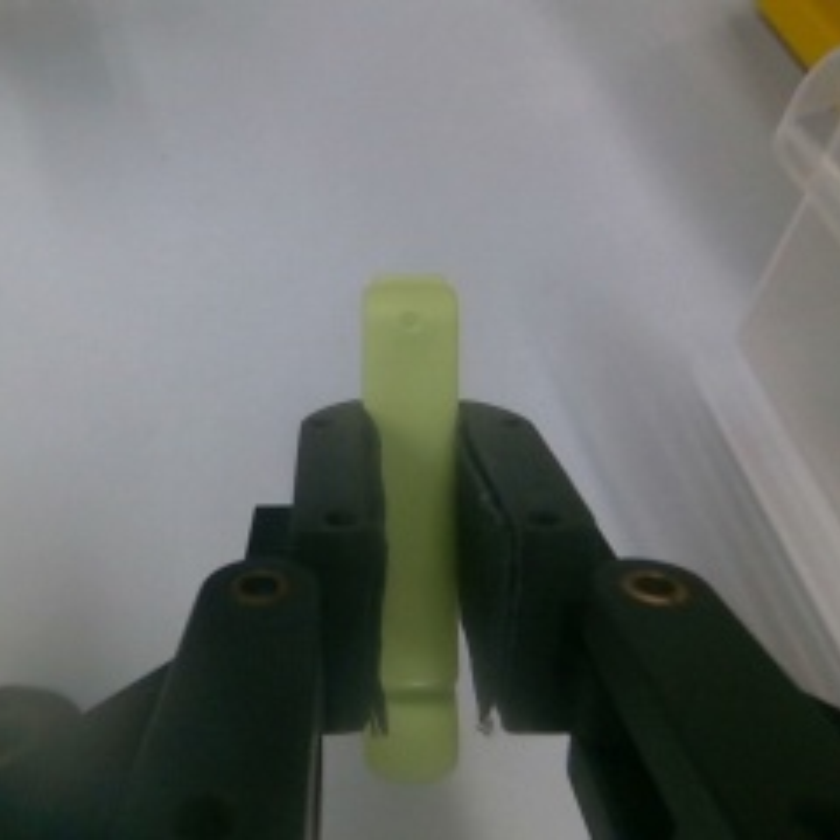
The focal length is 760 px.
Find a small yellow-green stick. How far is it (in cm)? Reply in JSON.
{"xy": [407, 302], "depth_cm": 8.7}
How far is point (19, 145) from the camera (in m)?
0.283
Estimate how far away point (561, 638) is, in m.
0.074
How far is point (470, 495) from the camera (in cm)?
8.5
